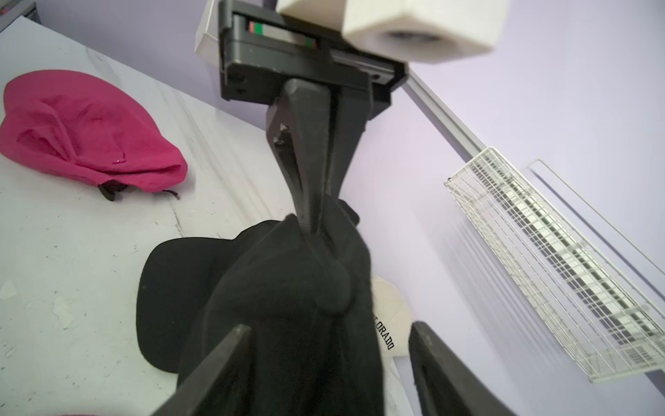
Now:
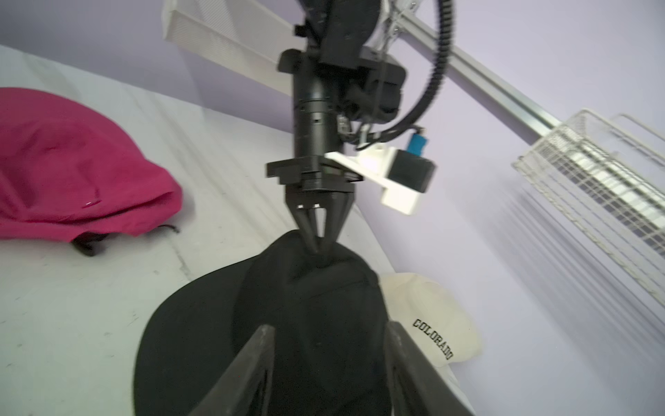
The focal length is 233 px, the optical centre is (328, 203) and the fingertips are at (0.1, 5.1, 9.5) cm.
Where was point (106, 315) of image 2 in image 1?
[115, 243]
